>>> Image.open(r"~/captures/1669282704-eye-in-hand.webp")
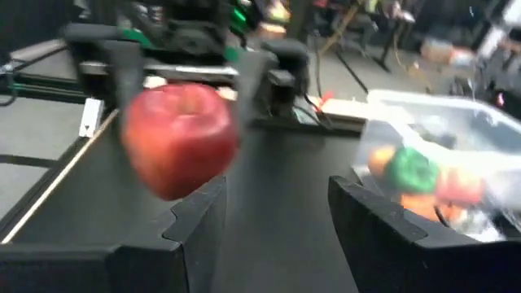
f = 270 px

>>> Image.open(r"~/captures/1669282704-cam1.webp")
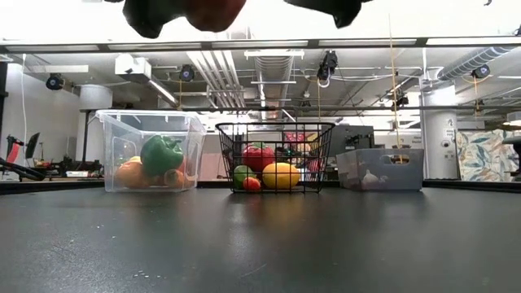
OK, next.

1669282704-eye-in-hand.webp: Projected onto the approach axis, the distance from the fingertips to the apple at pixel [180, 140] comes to 3.4cm.
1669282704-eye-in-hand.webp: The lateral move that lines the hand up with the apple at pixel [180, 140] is 5.1cm to the left.
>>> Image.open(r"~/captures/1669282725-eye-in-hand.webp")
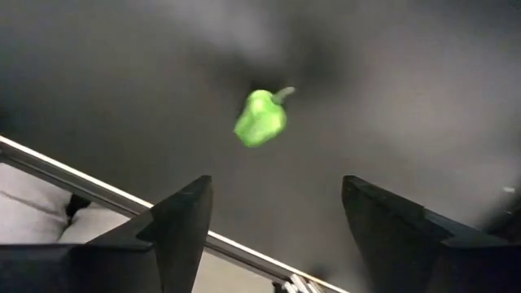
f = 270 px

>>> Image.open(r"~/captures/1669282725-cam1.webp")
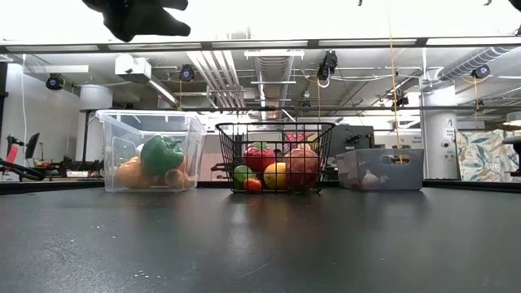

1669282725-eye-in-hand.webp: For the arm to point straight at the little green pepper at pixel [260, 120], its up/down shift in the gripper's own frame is 1.3cm up.
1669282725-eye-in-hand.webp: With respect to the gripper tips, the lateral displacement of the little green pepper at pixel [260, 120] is 1.0cm to the left.
